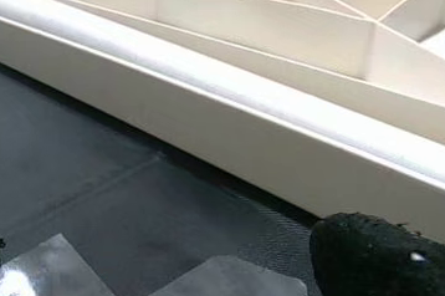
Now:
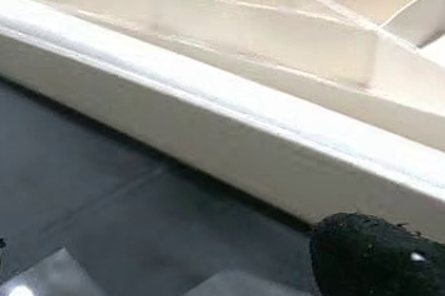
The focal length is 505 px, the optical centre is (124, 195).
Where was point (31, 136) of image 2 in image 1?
[31, 124]
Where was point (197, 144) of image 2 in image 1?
[194, 133]
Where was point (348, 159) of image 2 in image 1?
[342, 147]
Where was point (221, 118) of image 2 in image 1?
[218, 107]
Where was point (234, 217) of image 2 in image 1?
[229, 204]
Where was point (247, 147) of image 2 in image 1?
[244, 135]
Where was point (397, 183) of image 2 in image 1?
[389, 170]
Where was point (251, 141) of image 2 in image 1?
[247, 129]
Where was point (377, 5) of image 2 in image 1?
out of view
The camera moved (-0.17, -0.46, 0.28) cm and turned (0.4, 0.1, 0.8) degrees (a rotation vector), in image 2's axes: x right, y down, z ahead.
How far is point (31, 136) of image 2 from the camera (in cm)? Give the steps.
Match in image 1: (31, 124)
Lens distortion: small
Corrected for the turn = (31, 124) rotated by (-0.4, -0.1, -0.8) degrees = (29, 129)
Parallax in y = 129 - 136 = -7 px, too small to triangulate
Depth: about 28.4 cm
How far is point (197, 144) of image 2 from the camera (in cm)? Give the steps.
Match in image 1: (194, 133)
Lens distortion: small
Corrected for the turn = (194, 133) rotated by (-0.4, -0.1, -0.8) degrees = (192, 136)
Parallax in y = 136 - 144 = -8 px, too small to triangulate
Depth: about 23.0 cm
